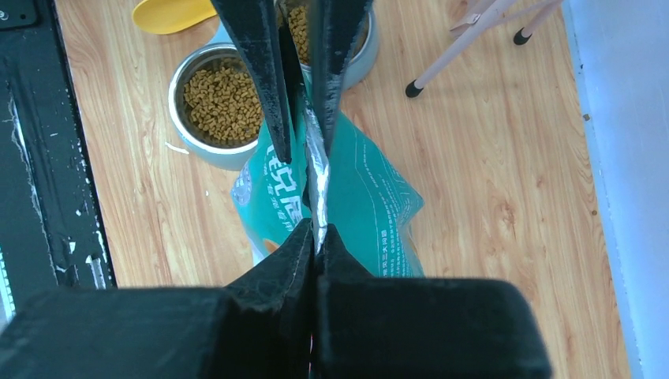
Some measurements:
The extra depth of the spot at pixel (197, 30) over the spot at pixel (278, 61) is 0.356 m.
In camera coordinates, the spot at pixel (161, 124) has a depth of 0.448 m.
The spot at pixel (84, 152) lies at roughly 0.440 m from the camera.
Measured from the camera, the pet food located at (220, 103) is 0.425 m away.
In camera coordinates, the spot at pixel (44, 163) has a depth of 0.431 m.
